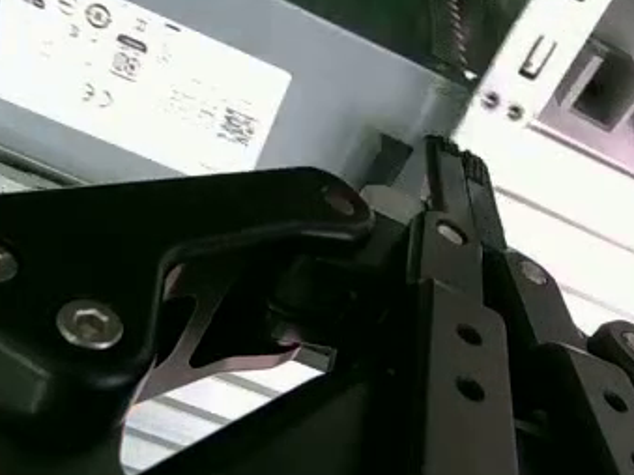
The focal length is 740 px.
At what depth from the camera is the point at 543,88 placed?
0.589 ft

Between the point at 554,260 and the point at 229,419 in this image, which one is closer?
the point at 554,260

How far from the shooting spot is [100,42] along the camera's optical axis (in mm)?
204

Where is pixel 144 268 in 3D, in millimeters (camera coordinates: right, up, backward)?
(-19, -4, -87)

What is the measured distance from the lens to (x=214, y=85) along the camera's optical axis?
8.14 inches

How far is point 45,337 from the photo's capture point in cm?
7.3

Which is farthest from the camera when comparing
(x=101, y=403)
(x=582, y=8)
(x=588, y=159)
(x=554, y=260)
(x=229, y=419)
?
(x=229, y=419)

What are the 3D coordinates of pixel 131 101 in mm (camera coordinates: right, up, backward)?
(-51, 38, -212)

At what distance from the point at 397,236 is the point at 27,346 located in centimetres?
6.5

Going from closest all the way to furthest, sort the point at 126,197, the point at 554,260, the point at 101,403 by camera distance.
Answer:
the point at 101,403 < the point at 126,197 < the point at 554,260

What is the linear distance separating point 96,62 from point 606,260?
30.5 centimetres

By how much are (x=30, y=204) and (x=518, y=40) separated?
0.126 meters

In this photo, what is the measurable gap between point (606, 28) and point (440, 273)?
27.4cm

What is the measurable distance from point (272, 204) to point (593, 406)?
0.169ft

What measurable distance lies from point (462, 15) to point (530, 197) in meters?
0.157

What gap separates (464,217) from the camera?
0.132m

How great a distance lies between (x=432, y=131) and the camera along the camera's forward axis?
0.671 feet

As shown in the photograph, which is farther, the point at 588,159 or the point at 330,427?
the point at 588,159

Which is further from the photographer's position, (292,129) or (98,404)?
(292,129)

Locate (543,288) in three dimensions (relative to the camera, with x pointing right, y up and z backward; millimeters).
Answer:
(38, -9, -120)

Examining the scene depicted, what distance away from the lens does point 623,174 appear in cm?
37.5

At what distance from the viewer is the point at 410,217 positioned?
13.0 cm

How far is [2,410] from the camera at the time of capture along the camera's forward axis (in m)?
0.074
